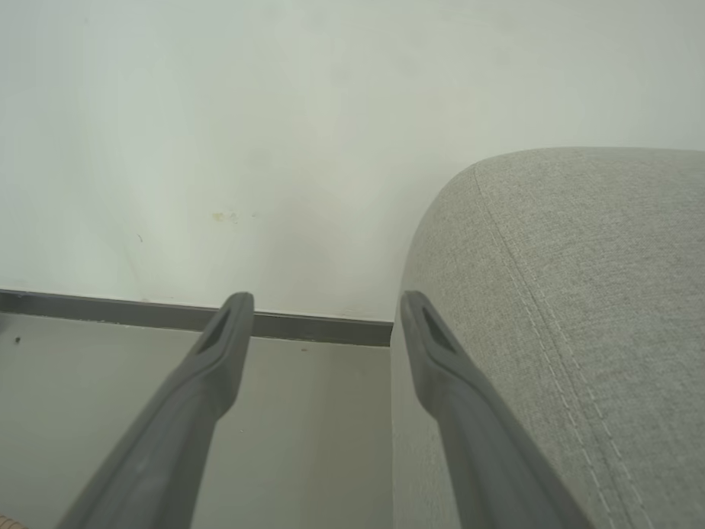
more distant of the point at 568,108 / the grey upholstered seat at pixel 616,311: The point at 568,108
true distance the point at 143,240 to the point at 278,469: 0.357 m
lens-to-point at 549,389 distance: 0.134 m
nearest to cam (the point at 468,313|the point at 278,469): The point at 468,313
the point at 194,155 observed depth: 0.440 m
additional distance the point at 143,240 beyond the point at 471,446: 0.450 m
